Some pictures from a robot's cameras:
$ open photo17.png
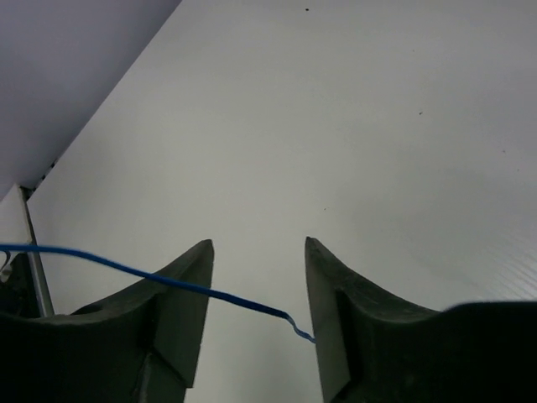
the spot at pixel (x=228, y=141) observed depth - 36.6 cm.
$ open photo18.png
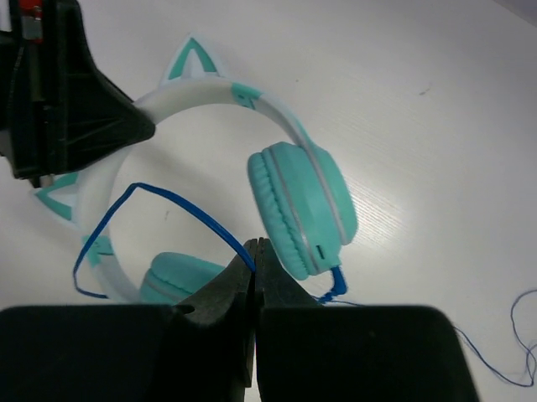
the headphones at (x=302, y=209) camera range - 17.1 cm.
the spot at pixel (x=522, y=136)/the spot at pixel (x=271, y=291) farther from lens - The spot at pixel (x=522, y=136).
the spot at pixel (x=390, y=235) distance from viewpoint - 43.3 cm.
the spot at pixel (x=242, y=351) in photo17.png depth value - 26.4 cm.
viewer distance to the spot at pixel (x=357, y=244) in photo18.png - 42.7 cm.
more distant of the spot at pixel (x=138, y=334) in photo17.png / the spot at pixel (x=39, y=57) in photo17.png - The spot at pixel (x=39, y=57) in photo17.png.
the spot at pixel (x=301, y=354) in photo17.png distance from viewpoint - 23.9 cm.
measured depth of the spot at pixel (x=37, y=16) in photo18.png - 13.8 cm.
